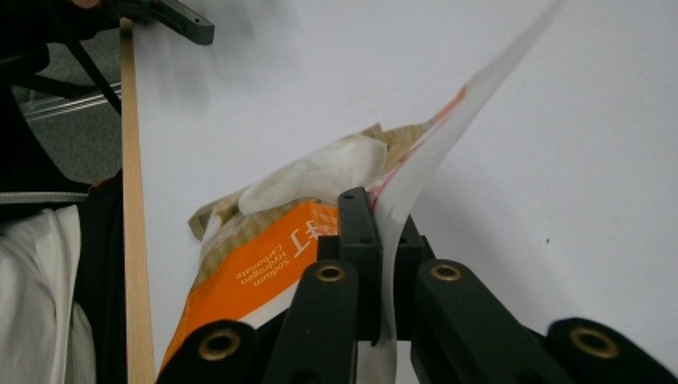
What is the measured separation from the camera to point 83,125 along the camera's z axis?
1.19 m

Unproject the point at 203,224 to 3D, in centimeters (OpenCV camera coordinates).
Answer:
(-8.9, 2.2, 22.9)

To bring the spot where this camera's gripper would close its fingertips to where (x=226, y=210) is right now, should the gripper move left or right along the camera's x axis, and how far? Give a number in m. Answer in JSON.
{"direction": "left", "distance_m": 0.079}

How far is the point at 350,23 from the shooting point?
1.066 ft

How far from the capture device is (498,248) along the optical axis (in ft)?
0.71

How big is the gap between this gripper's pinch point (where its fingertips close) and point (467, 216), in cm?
14.0

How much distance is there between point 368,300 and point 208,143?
0.734 ft

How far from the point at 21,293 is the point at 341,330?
1.102ft

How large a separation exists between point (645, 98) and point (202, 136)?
0.35 meters

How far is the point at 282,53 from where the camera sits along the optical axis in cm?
31.0

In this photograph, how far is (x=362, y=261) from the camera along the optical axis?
79mm

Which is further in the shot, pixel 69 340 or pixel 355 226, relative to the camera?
pixel 69 340

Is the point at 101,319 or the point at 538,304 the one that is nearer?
the point at 538,304

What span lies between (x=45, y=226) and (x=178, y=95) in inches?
7.34

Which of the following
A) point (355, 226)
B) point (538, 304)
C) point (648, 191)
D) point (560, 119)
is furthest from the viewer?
point (560, 119)

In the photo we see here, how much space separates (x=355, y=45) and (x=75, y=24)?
24.9cm

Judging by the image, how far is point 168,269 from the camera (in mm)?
220

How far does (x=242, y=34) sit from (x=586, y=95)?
0.30 m

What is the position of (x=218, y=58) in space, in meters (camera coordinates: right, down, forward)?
(-0.108, -0.119, 0.310)

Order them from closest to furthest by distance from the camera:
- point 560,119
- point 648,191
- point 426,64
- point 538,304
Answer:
point 538,304 → point 648,191 → point 560,119 → point 426,64

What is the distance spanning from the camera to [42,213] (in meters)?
0.34

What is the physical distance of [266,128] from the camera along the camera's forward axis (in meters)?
0.27

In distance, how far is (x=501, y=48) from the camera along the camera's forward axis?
11.89 inches

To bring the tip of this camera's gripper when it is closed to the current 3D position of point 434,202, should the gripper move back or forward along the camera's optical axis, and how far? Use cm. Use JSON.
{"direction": "forward", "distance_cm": 12.3}

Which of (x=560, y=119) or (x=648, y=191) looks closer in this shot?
(x=648, y=191)

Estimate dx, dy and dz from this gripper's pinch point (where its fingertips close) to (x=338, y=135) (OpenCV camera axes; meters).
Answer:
(-0.009, -0.049, 0.152)

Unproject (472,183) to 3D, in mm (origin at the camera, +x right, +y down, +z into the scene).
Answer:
(93, -6, 240)
